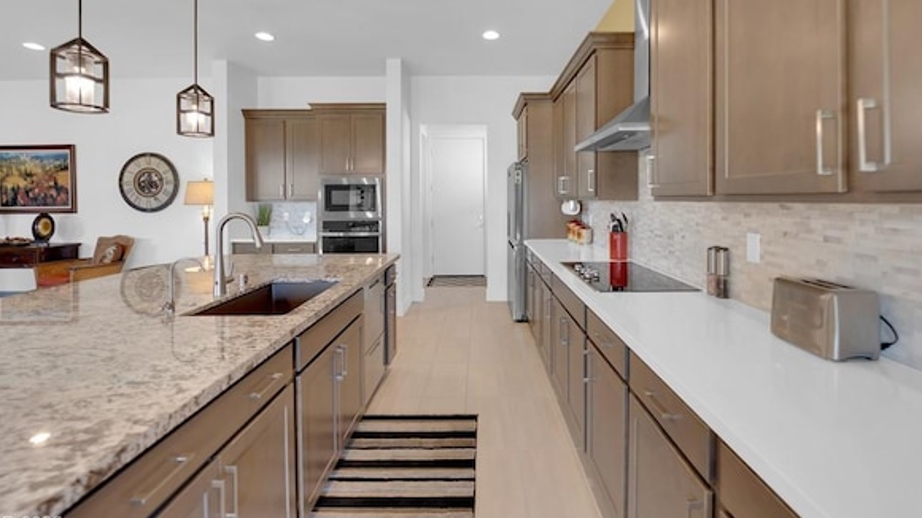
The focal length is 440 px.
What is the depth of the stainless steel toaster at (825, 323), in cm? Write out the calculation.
Edge pixels: (770, 319), (881, 319)
Actual span ≈ 28.1 cm
Apparent span = 881 − 770 = 111 px
Distance from the camera = focal length × actual span ÷ apparent span = 440 × 28.1 ÷ 111 = 111.4 cm
